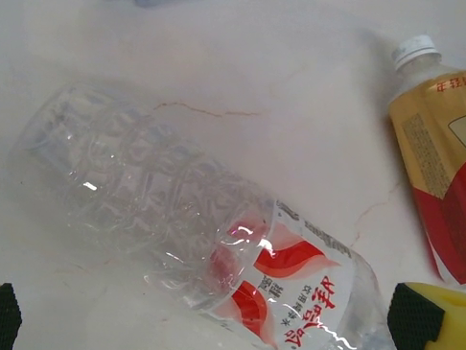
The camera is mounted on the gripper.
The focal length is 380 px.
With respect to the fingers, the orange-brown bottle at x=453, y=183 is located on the right.
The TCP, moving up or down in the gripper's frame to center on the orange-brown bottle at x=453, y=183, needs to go 4.5 cm down.
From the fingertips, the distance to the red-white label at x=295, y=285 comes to 7.7 cm.
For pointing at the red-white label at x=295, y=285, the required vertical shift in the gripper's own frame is down.
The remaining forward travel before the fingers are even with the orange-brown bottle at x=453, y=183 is 14.5 cm.
